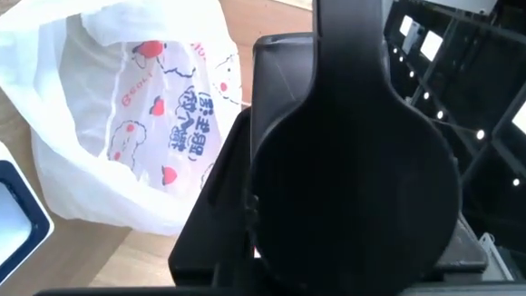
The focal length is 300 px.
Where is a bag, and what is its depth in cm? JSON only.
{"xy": [114, 73], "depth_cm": 39.9}
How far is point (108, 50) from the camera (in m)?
0.370
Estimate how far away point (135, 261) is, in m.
0.533
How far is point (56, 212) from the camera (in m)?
0.347
